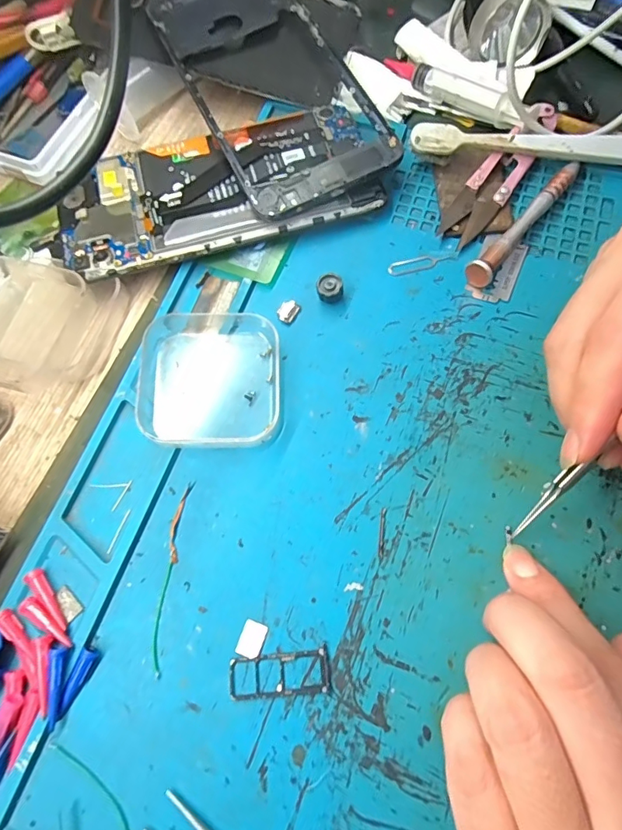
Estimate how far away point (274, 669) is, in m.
0.173
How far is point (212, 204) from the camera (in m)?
0.238
